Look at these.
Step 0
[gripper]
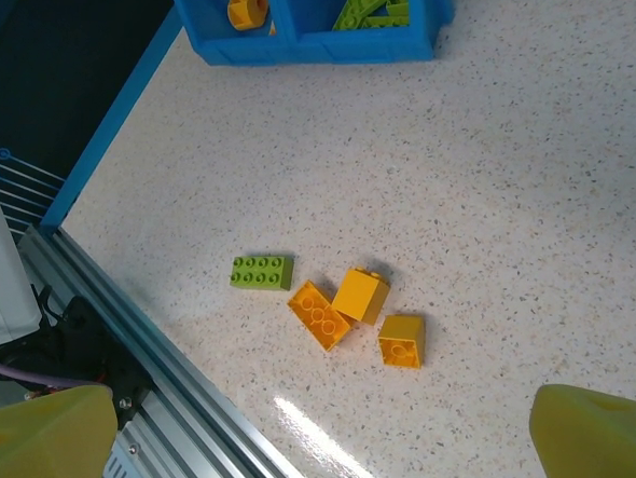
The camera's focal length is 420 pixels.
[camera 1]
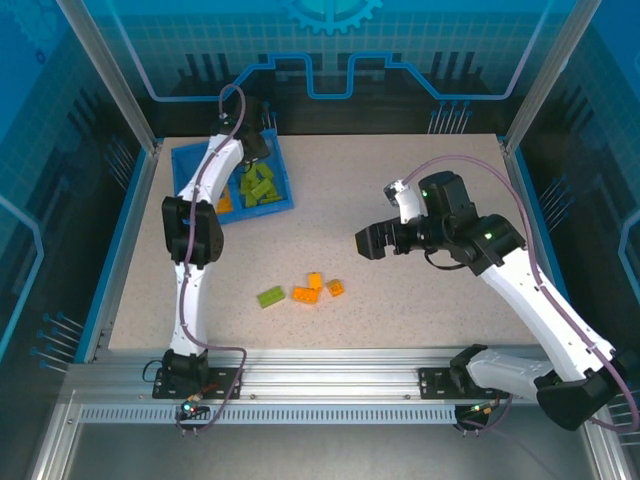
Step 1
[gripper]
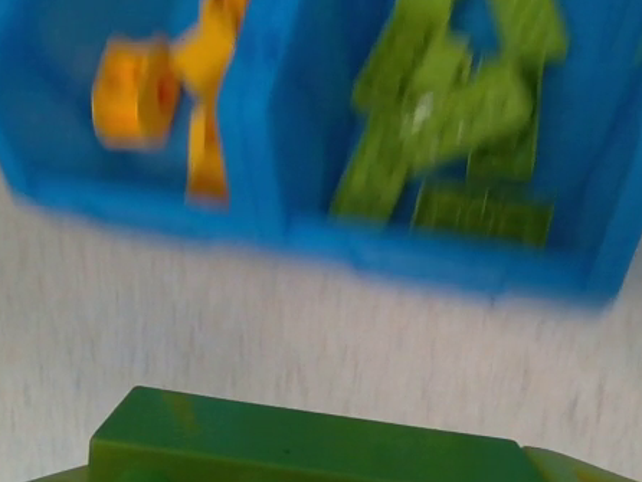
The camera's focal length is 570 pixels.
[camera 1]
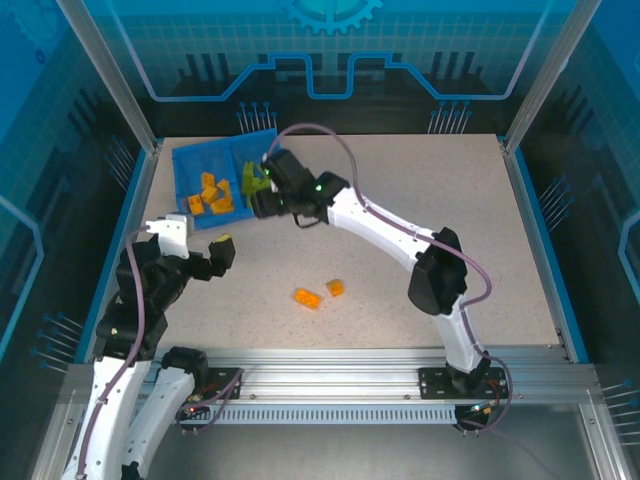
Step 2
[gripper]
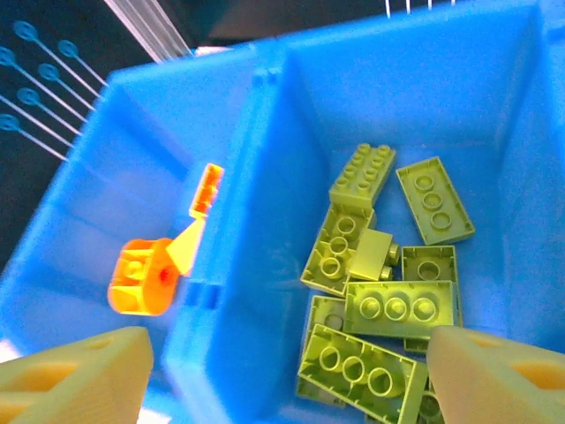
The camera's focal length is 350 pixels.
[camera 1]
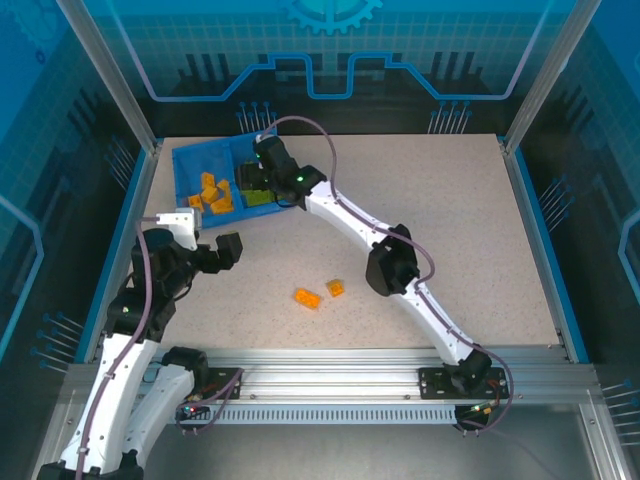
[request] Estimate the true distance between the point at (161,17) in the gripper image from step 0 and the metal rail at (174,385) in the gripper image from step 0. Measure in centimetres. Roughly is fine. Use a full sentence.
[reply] The straight-line distance between the point at (161,17) in the gripper image from step 0 and the metal rail at (174,385) in the gripper image from step 0 is 60 cm.
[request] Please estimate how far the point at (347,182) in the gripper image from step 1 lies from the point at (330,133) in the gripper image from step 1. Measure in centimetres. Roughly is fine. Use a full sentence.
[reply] The point at (347,182) in the gripper image from step 1 and the point at (330,133) in the gripper image from step 1 are 3 cm apart.
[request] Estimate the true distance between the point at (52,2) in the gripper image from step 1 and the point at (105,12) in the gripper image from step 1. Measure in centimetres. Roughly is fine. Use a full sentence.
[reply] Between the point at (52,2) in the gripper image from step 1 and the point at (105,12) in the gripper image from step 1, the distance is 4 cm.
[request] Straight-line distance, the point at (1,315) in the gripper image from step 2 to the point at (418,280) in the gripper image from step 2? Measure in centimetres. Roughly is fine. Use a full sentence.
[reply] Measured in 3D, the distance from the point at (1,315) in the gripper image from step 2 to the point at (418,280) in the gripper image from step 2 is 26 cm.
